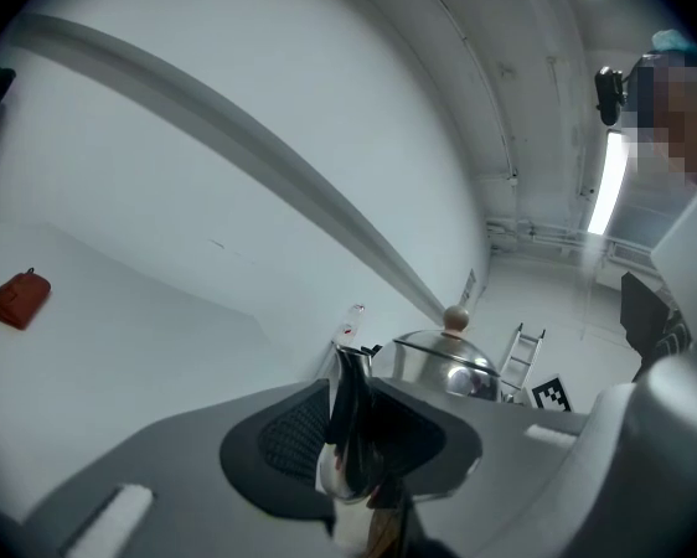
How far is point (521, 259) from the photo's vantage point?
2.387 meters

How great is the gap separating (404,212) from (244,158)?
2.957 ft

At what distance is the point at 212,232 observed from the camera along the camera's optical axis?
0.649 meters

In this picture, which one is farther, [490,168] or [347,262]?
[490,168]

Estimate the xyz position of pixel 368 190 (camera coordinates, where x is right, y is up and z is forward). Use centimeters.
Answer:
(10.2, 45.2, 90.7)

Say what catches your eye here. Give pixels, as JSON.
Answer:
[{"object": "lid knob", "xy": [457, 318]}]

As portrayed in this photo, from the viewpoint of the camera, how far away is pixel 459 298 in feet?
6.723

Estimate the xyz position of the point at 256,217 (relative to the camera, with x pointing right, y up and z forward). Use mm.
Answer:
(-394, 266, 743)

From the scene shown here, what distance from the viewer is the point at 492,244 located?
2.581 m

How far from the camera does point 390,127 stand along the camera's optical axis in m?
0.903

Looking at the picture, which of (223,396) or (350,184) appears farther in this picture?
(350,184)

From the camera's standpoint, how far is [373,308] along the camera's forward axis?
4.417 feet

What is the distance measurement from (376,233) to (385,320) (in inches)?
29.44

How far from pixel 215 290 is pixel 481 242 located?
2.873 metres

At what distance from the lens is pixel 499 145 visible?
4.222 ft

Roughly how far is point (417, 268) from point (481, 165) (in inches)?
58.01

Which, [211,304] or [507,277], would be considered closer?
[211,304]

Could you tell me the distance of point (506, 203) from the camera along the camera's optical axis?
178.1 cm
